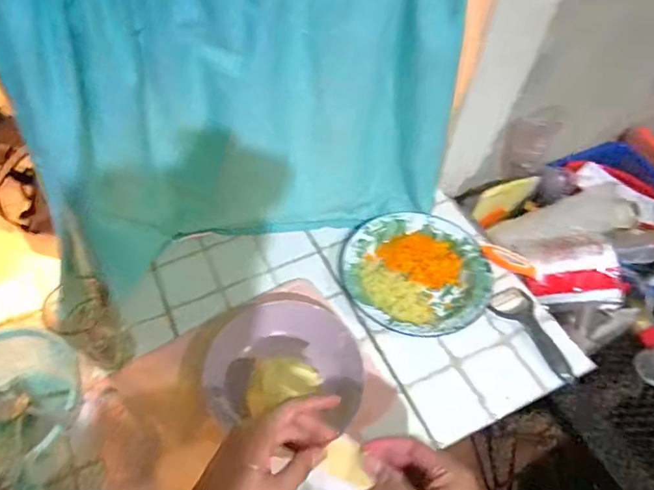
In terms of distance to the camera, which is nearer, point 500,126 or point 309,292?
point 309,292

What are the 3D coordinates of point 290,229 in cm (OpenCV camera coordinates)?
(-6.0, -2.5, 76.7)

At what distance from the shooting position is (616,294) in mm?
736

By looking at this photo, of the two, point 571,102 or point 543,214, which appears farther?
point 571,102

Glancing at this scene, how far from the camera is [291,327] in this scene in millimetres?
634

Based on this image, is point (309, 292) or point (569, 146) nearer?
point (309, 292)

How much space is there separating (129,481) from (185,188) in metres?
0.369

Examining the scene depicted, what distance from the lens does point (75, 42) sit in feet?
1.237

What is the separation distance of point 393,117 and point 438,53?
0.096 meters

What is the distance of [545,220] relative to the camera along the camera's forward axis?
813 millimetres

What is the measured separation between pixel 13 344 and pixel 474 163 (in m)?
0.821

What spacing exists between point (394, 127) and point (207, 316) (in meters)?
0.380

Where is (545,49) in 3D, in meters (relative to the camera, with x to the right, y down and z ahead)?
(0.312, -0.281, 0.703)

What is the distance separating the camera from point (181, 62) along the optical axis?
1.507ft

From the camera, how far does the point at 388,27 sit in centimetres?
52.0

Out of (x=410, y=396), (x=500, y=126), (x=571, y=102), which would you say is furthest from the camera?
(x=571, y=102)

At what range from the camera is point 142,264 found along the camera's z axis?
69.0 centimetres

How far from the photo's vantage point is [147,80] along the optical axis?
1.499ft

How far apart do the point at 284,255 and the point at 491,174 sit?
469 millimetres

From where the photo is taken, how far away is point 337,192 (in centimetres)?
72.4

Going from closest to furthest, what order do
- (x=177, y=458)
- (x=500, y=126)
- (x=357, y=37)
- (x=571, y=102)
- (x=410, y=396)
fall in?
(x=357, y=37) < (x=177, y=458) < (x=410, y=396) < (x=500, y=126) < (x=571, y=102)

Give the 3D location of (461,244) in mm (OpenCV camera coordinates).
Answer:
(206, -2, 744)

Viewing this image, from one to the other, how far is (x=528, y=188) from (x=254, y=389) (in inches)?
24.28
